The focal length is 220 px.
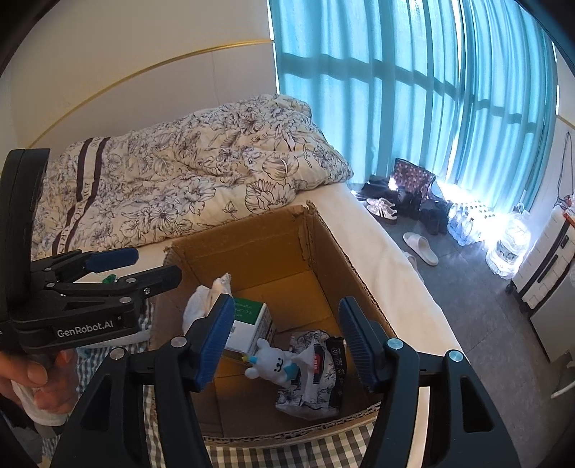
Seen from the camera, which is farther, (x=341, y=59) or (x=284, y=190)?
(x=341, y=59)

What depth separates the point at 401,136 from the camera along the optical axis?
143.2cm

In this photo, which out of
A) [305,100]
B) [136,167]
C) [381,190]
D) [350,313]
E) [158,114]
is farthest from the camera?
[381,190]

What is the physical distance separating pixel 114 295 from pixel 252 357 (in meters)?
0.183

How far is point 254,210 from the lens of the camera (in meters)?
0.530

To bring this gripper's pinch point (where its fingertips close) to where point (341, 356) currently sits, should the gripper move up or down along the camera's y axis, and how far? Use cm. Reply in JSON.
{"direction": "down", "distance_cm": 11.0}

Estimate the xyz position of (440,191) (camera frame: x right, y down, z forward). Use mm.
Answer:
(1282, -421, 1512)

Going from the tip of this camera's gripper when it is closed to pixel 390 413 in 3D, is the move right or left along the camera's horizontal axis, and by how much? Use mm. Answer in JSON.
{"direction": "right", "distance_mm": 27}

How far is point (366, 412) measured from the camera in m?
0.116

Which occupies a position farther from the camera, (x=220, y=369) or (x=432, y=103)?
(x=432, y=103)

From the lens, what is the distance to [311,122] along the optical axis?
697 millimetres

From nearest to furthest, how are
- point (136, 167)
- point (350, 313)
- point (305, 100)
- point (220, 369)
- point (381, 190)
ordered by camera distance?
1. point (350, 313)
2. point (220, 369)
3. point (136, 167)
4. point (305, 100)
5. point (381, 190)

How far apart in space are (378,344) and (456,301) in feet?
4.106

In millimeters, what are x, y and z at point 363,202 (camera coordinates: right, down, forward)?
(553, -283, 1533)

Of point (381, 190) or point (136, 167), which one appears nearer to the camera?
point (136, 167)

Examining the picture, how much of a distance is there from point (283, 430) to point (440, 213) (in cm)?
163.6

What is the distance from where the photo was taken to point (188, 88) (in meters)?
0.885

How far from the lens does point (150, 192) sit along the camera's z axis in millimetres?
603

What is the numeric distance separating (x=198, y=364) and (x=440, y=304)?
1.232 metres

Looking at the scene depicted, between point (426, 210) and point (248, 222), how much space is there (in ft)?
5.007

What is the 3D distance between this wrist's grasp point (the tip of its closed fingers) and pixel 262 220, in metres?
0.198

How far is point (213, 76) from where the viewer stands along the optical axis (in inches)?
34.69

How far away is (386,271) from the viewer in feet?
1.289

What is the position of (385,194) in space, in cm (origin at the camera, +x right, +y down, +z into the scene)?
(73.7, -35.4, 152.5)

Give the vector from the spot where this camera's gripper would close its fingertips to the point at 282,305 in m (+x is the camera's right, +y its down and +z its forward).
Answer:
(-0.009, 0.070, 0.234)

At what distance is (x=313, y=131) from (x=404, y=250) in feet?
3.076

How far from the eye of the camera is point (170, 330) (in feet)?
0.728
